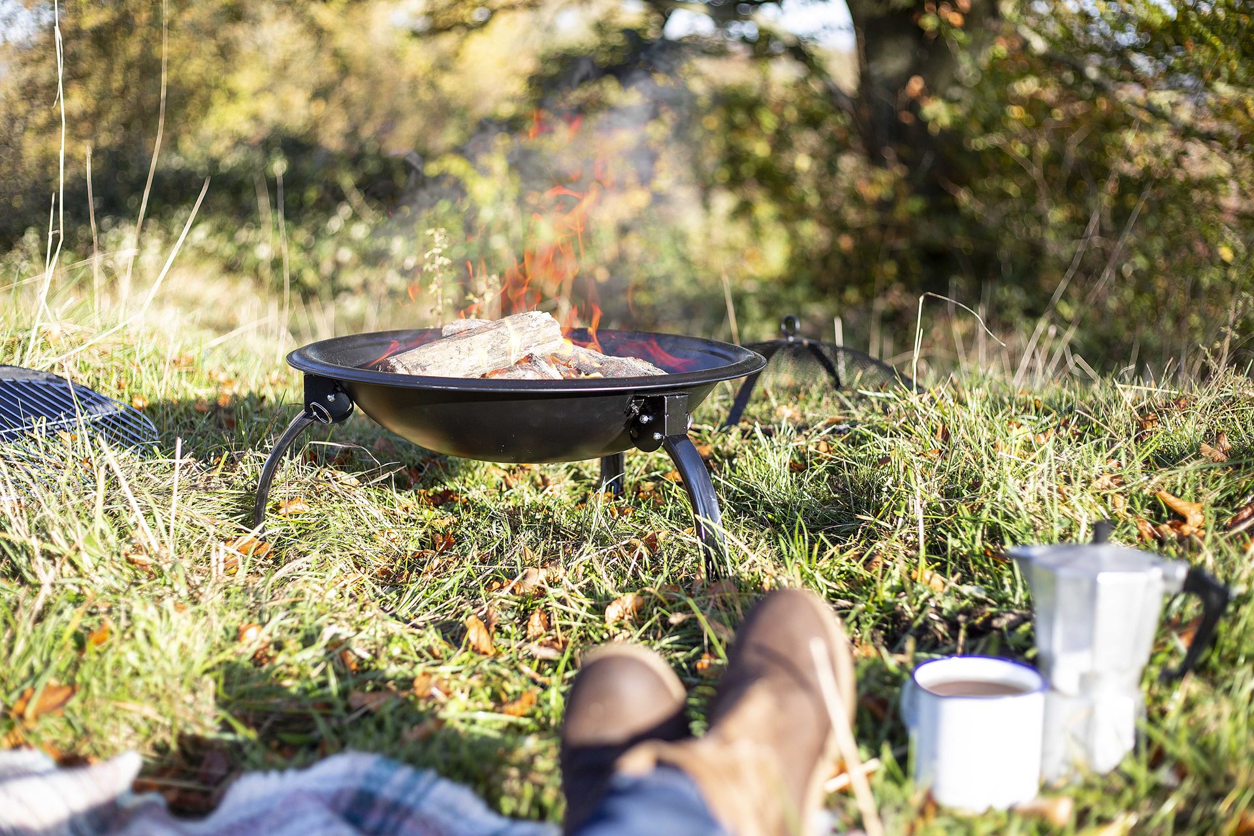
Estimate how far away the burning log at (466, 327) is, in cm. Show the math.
Edges: (441, 336), (491, 321)
Actual size ≈ 15.4 cm
Apparent size = √((491 − 441)² + (336 − 321)²) = 52 px
Focal length ≈ 890 px
Depth = focal length × actual size / apparent size = 890 × 15.4 / 52 = 263.6 cm
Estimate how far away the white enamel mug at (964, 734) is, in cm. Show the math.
Edges: (972, 656), (972, 812)
Actual size ≈ 25.9 cm
Apparent size = 812 − 656 = 156 px
Depth = focal length × actual size / apparent size = 890 × 25.9 / 156 = 147.8 cm
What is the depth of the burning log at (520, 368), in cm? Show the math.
Edges: (481, 377), (563, 377)
Actual size ≈ 22.1 cm
Apparent size = 563 − 481 = 82 px
Depth = focal length × actual size / apparent size = 890 × 22.1 / 82 = 239.9 cm
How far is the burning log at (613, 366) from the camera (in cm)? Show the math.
Edges: (557, 349), (663, 374)
Actual size ≈ 31.1 cm
Apparent size = √((663 − 557)² + (374 − 349)²) = 109 px
Depth = focal length × actual size / apparent size = 890 × 31.1 / 109 = 253.9 cm
